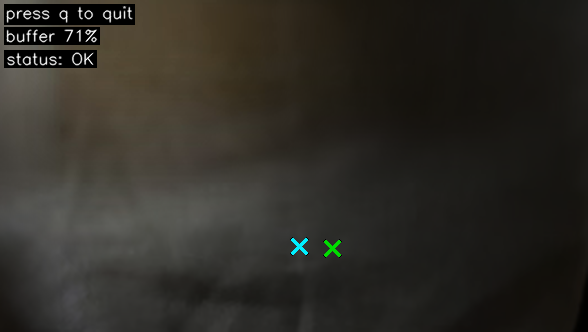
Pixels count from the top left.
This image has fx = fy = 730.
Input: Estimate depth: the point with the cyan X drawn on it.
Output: approximately 8.0 cm
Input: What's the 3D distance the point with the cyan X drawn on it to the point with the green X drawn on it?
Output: approximately 0.4 cm
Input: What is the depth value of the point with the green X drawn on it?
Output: approximately 7.9 cm
